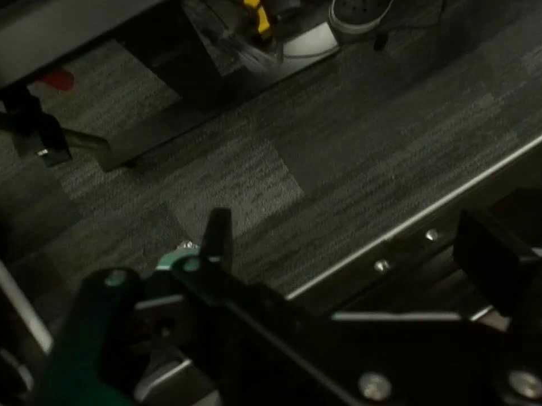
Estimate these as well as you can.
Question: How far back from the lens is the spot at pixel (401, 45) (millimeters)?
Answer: About 1099 mm.

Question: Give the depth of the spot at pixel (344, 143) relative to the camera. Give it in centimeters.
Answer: It's about 111.3 cm away.

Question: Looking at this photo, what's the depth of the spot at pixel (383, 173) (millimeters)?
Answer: Depth: 1110 mm.

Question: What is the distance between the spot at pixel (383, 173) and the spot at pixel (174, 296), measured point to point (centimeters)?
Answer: Best guess: 105.6 cm.

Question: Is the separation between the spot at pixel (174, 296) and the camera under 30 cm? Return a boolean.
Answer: True

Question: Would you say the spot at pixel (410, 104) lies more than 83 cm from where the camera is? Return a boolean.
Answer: True

